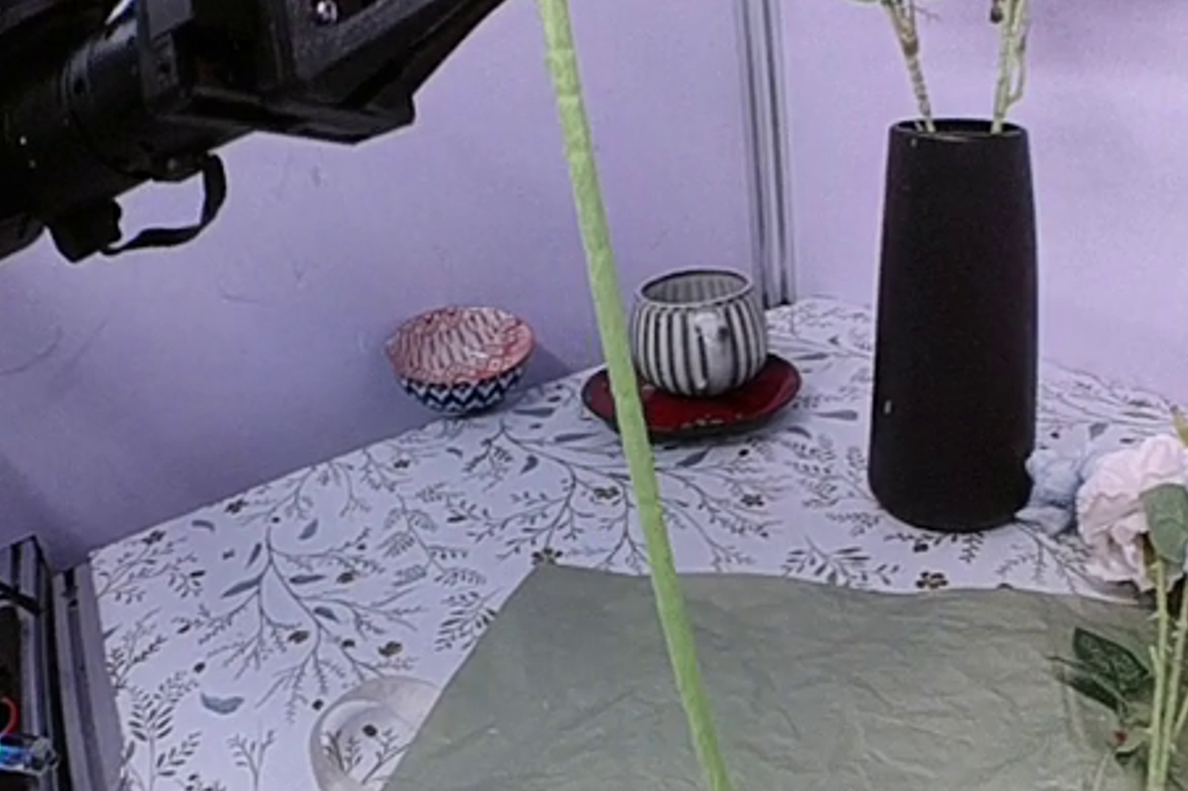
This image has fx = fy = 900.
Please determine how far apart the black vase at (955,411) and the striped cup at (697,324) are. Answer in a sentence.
The distance is about 21.3 centimetres.

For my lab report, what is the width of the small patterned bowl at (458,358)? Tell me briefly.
The small patterned bowl at (458,358): about 10.6 centimetres.

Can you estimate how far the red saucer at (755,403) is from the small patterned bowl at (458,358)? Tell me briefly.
Estimated: 22.9 centimetres.

